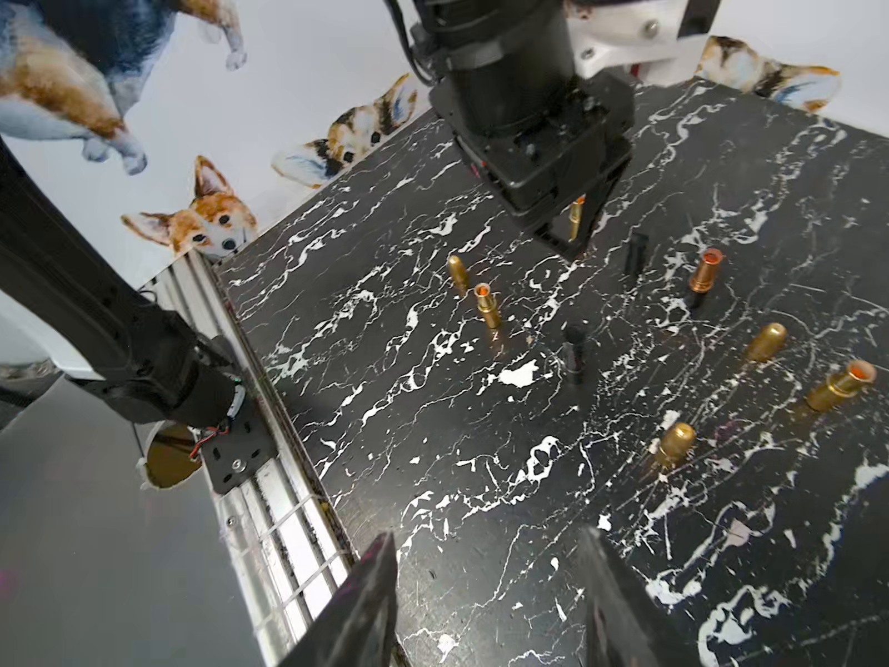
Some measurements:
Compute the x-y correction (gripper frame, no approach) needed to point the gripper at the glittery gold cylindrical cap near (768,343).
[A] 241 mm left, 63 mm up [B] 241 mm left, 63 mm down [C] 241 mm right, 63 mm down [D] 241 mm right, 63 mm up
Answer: C
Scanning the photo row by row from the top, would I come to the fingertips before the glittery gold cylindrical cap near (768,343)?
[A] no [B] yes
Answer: A
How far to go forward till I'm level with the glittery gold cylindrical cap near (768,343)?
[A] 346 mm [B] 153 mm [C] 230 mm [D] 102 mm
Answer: C
